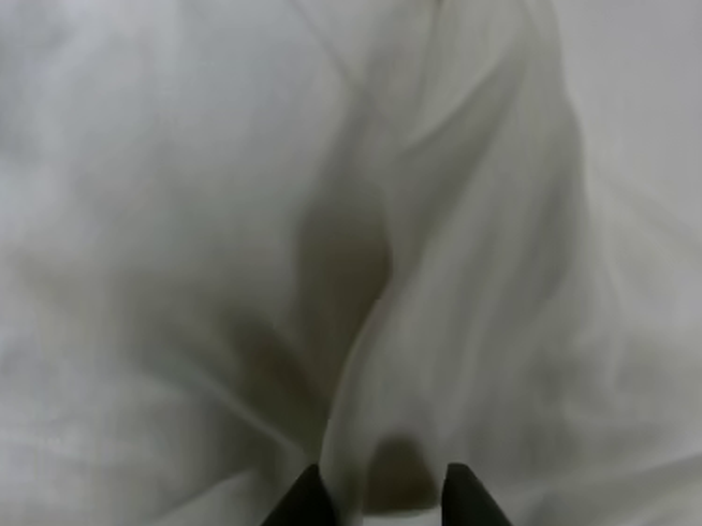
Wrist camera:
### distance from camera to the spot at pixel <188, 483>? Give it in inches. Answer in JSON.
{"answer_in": 3.8}

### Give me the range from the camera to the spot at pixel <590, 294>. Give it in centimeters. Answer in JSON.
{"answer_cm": 11.3}

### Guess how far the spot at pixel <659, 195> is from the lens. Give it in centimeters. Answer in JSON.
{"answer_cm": 11.8}

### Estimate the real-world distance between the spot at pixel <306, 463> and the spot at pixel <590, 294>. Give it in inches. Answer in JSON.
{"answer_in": 2.4}

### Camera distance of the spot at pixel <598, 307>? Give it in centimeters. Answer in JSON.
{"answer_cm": 11.4}

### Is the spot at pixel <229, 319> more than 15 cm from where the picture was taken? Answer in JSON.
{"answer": false}

